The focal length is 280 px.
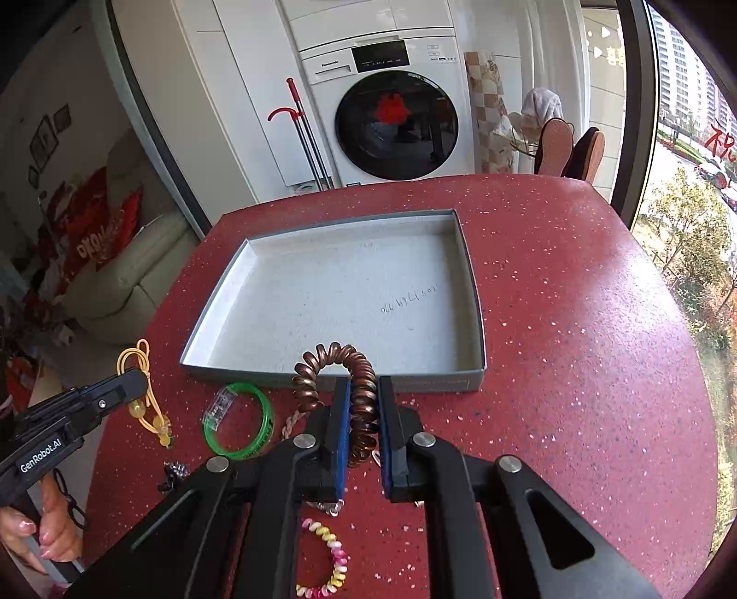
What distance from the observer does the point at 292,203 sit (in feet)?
1.60

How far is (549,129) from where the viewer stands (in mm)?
507

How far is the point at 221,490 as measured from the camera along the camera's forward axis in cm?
5.7

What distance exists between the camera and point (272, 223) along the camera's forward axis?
46.0 cm

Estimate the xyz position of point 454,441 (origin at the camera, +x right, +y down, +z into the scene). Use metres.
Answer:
(0.070, 0.093, 0.187)

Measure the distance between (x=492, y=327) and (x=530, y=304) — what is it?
0.169 feet

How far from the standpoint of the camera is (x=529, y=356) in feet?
0.69

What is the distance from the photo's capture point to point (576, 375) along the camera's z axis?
0.19 meters

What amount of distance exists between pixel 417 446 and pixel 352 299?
227 mm

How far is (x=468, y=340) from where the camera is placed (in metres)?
0.23

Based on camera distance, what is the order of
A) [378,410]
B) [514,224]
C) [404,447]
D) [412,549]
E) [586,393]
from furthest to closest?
[514,224]
[586,393]
[412,549]
[378,410]
[404,447]

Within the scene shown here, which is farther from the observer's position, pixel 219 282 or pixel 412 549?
pixel 219 282

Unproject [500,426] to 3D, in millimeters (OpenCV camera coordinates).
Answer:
(106, 84, 184)

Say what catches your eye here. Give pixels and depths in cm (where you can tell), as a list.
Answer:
- red speckled table (575, 368): 19.0 cm
- green bangle (240, 422)
- tray (441, 382): 19.7 cm
- brown spiral hair coil (357, 373): 12.1 cm

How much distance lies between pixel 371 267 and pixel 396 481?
0.27 meters

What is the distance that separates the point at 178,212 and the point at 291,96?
688 mm

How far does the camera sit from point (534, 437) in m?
0.17

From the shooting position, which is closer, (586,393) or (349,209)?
(586,393)
